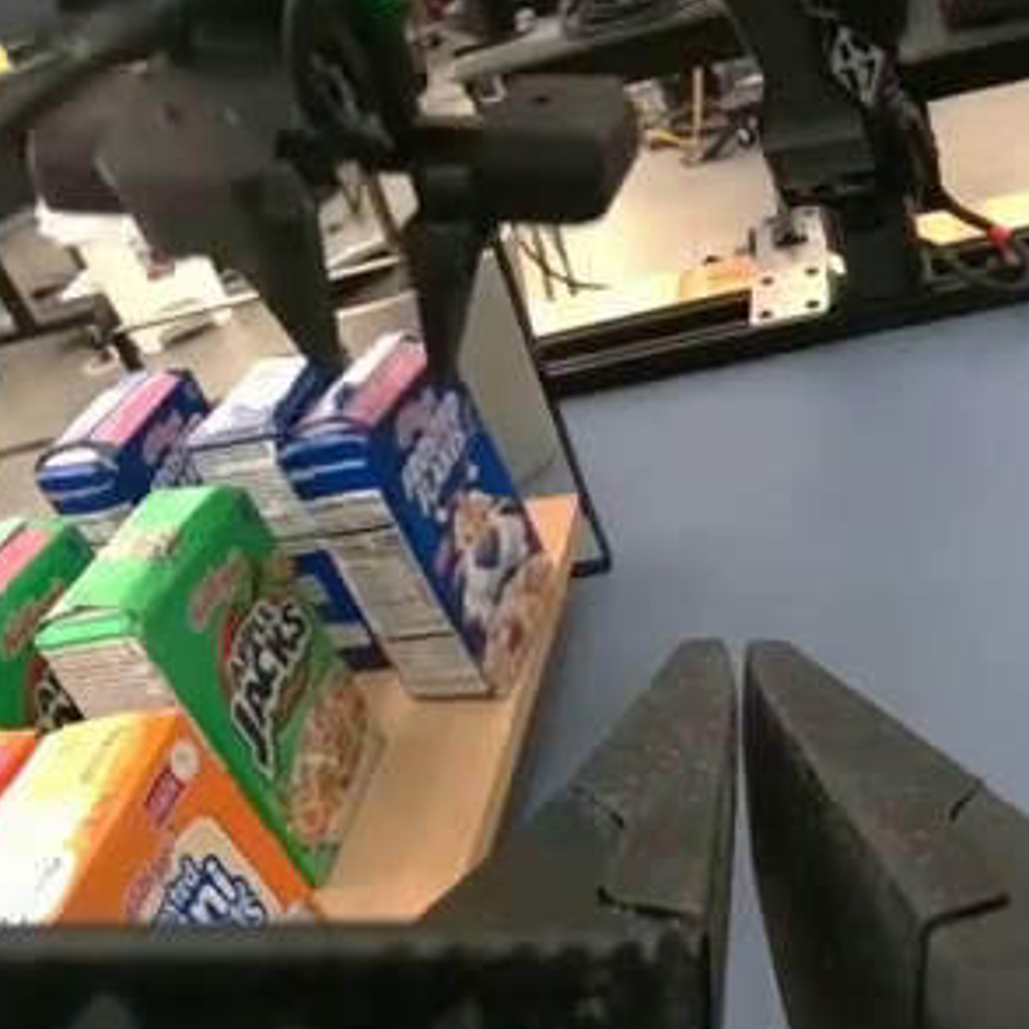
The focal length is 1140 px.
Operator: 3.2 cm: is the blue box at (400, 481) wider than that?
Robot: Yes
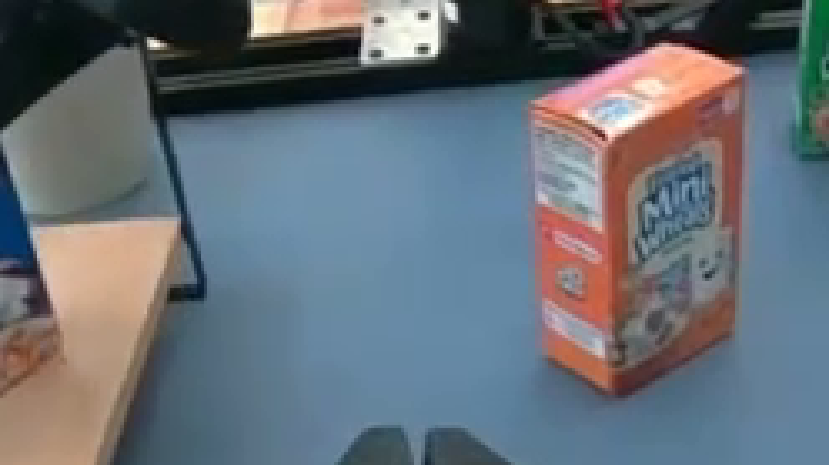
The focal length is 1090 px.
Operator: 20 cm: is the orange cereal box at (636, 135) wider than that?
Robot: No
